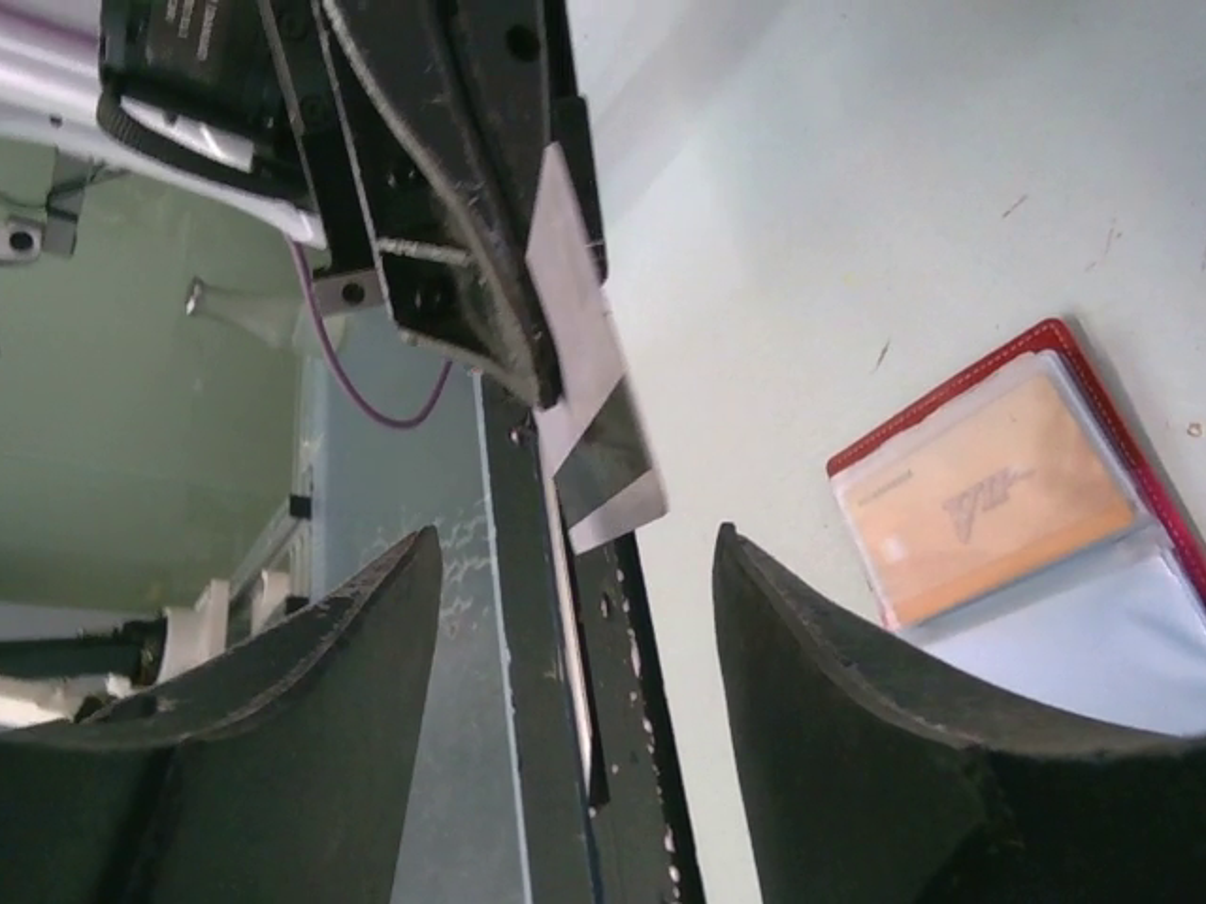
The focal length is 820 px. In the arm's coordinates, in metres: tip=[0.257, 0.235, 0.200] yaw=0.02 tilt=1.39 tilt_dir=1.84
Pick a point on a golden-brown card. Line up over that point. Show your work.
Golden-brown card: at (986, 500)
Where the gripper would land: (1044, 632)
Gap right in the picture ≈ -0.009 m
Gap up in the picture ≈ 0.045 m
Picture right, in the arm's axes = (cos(yaw), sin(yaw)) = (cos(0.02), sin(0.02)) = (1.000, 0.020)
Picture up, in the arm's axes = (-sin(yaw), cos(yaw)) = (-0.020, 1.000)
Move = gap right * picture right + gap up * picture up = -0.009 * (1.000, 0.020) + 0.045 * (-0.020, 1.000) = (-0.010, 0.045) m
Goal = tip + move = (0.257, 0.235) + (-0.010, 0.045) = (0.247, 0.280) m
Distance to move = sqrt((-0.010)^2 + 0.045^2) = 0.046 m
Lined up already (within 0.02 m)? 0.046 >= 0.02, so no
